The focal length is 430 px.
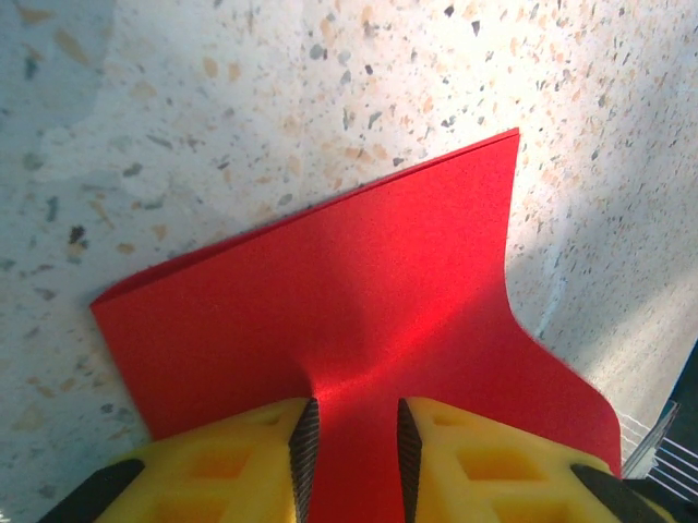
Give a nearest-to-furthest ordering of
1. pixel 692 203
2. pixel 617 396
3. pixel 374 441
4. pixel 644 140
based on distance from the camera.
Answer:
pixel 374 441
pixel 644 140
pixel 692 203
pixel 617 396

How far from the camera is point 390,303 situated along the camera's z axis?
0.310ft

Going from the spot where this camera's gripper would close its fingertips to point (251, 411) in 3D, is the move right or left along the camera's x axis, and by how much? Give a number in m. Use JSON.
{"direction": "left", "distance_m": 0.020}

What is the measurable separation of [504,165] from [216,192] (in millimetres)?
73

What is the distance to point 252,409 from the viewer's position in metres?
0.081

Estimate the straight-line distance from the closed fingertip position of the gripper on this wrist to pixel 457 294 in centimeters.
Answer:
4.1

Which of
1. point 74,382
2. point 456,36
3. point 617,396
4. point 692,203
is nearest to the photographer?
point 74,382

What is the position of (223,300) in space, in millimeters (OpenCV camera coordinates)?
(-20, 6, 68)

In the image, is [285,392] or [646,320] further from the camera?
[646,320]

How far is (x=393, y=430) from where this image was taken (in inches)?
4.27

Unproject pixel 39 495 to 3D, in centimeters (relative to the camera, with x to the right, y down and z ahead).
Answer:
(-4.5, 3.4, 6.2)

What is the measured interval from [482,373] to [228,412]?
0.270ft

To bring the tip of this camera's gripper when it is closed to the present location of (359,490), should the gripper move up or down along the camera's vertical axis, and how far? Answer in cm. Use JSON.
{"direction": "down", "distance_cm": 2.2}

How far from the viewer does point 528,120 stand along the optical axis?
104 mm

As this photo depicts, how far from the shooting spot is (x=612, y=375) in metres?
0.267

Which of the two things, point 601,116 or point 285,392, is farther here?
point 601,116

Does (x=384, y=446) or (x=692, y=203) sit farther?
(x=692, y=203)

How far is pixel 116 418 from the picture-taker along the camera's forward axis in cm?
6.5

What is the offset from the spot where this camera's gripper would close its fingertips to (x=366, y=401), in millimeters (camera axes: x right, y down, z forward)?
(3, -1, 8)

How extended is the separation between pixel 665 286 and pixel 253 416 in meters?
0.293

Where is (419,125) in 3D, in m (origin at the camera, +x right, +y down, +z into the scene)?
(0.014, -0.026, 0.082)

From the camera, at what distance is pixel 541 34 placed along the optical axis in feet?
0.312

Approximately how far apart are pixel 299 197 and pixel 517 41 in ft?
0.202

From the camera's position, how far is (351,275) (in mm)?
84

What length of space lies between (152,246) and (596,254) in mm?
167

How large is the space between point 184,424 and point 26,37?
5.8 centimetres

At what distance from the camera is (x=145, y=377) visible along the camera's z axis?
0.064m
